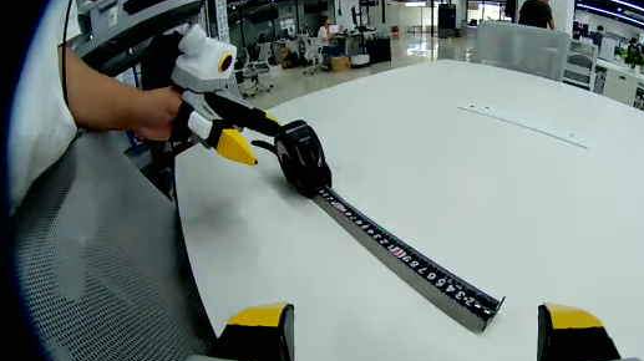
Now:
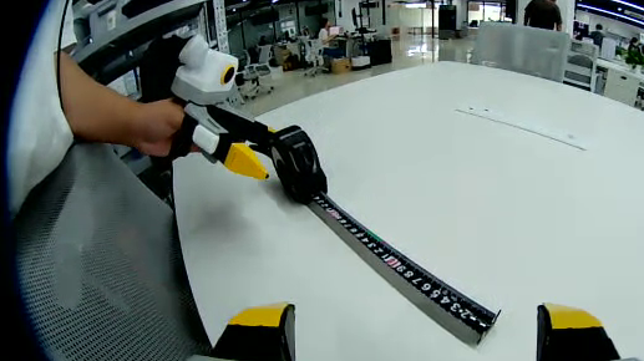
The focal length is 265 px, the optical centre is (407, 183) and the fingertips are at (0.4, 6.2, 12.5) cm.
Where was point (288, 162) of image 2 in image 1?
[294, 156]
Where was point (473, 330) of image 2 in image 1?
[478, 317]
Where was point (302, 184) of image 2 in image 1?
[307, 178]
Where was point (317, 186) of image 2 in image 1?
[321, 179]
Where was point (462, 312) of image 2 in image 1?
[466, 300]
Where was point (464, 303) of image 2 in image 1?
[468, 291]
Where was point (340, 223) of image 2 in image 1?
[345, 215]
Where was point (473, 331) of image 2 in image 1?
[478, 318]
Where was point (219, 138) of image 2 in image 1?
[213, 125]
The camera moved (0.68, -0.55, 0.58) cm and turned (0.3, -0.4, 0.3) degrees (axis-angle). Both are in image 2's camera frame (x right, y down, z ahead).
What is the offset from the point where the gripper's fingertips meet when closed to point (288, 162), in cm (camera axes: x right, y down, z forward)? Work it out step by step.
Match in image 1: (294, 156)
Lens distortion: small
Without the rotation = (294, 156) rotated by (-0.3, 0.4, -0.3) degrees = (296, 158)
Shift in x = 296 - 288 = 8 px, too small to triangulate
Depth by eye ~ 29.0 cm
Right of the camera ~ -14.1 cm
Down from the camera ~ -2.5 cm
Offset = (right, down, depth) - fingertips = (-14.1, -2.5, 29.0) - (0.4, 6.2, 12.5) = (-14.5, -8.7, 16.5) cm
If I closed now, would that point be between the fingertips? no
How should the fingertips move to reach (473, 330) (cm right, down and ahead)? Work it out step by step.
Match in image 1: (478, 317)
Lens distortion: too large to triangulate
Depth by eye ~ 16.5 cm
Right of the camera ~ 4.8 cm
Down from the camera ~ 10.6 cm
Offset = (right, down, depth) - fingertips = (4.8, 10.6, 16.5) - (0.4, 6.2, 12.5) = (4.4, 4.4, 4.0) cm
If I closed now, would that point be between the fingertips? no
